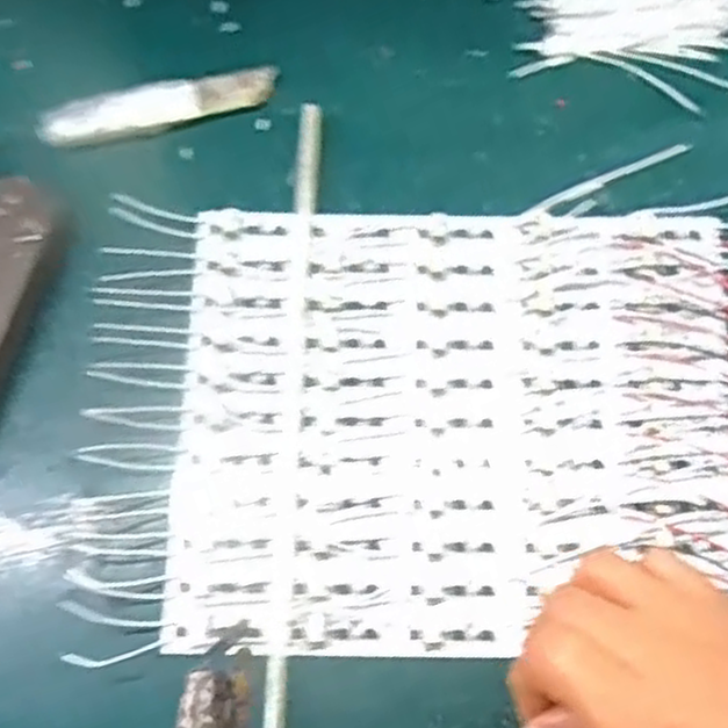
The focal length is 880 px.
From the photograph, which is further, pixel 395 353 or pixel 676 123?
pixel 676 123

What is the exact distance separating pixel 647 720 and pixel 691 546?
115 mm

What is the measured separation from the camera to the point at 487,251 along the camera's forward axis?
404 millimetres

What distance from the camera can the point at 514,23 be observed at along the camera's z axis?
46.2 centimetres

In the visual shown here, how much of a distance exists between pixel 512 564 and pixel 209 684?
0.144 meters

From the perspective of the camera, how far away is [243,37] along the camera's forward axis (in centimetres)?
46.5

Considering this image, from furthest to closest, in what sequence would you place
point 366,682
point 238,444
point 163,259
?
point 163,259 → point 238,444 → point 366,682

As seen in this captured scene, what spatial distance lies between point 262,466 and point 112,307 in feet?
0.319

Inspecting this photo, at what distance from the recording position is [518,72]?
450mm

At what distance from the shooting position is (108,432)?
37.9 centimetres

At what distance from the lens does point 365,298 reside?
0.401 m

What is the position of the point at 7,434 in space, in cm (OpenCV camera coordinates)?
(-14.7, 3.3, 38.3)

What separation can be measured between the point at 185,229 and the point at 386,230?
0.089m

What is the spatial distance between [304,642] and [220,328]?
0.465 feet

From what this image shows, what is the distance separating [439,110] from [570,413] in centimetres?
16.2

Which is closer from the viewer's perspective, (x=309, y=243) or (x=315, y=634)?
(x=315, y=634)

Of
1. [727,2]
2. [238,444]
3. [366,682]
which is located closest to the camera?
[366,682]

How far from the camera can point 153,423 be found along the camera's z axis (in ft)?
1.247

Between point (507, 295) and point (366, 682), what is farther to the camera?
point (507, 295)

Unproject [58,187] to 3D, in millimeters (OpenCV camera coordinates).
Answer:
(-132, -72, 425)

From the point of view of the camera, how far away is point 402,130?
436 millimetres

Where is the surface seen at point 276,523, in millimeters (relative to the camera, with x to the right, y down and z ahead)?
(-35, 66, 359)

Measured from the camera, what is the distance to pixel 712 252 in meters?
0.394
